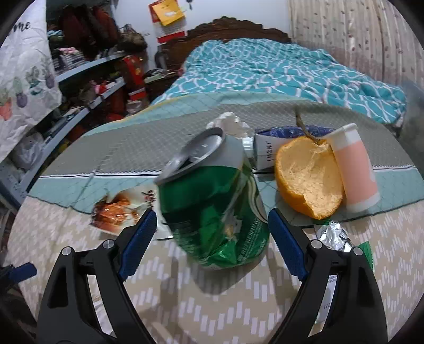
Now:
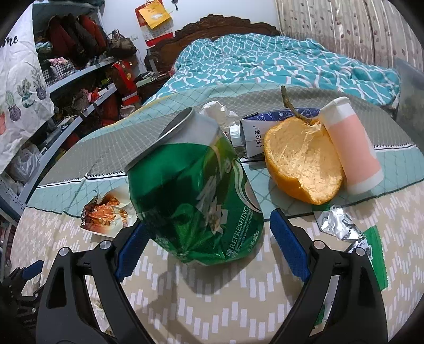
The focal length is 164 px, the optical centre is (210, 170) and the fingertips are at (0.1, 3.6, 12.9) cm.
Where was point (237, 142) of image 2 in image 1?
[249, 154]
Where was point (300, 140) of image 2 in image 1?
[307, 158]
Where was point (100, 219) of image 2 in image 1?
[111, 218]
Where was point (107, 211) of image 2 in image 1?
[118, 210]
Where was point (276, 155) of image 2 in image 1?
[285, 170]
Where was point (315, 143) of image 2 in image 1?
[321, 161]
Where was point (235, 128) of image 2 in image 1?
[248, 141]
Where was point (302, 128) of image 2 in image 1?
[310, 147]
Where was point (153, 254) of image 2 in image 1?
[165, 255]
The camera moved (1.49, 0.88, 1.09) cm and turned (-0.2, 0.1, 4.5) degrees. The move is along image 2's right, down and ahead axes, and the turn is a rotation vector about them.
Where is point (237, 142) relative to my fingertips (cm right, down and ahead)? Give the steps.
Same point in image 1: (249, 154)
Lens distortion: small
With the camera's turn undone = (249, 154) rotated by (0.2, -0.1, -4.5) degrees = (247, 150)
Shift in x = 247 - 237 = 10 px
Pixels from centre = 247 - 210 = 37 px
Depth = (focal length × move right - pixels from centre × move ahead) / shift = (164 × 1.49 - 37 × 1.09) / 10 = (244.36 - 40.33) / 10 = 204.03 / 10 = 20.4 cm
Right of the camera = (x - centre x) × depth / focal length = (237 - 210) × 20.4 / 164 = 3.4 cm
Down from the camera = (y - centre y) × depth / focal length = (142 - 170) × 20.4 / 164 = -3.5 cm
Offset = (right, down, depth) - fingertips = (3.4, -3.5, 20.4) - (0.1, 3.6, 12.9) = (3.3, -7.1, 7.5) cm
Between the fingers? no
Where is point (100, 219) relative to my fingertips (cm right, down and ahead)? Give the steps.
Same point in image 1: (111, 218)
Lens distortion: too large to triangulate
Depth by eye ≈ 15.1 cm
Right of the camera ≈ -12.7 cm
Down from the camera ≈ 5.7 cm
Offset = (right, down, depth) - fingertips = (-12.7, 5.7, 15.1) - (0.1, 3.6, 12.9) = (-12.8, 2.1, 2.2) cm
Between the fingers? no
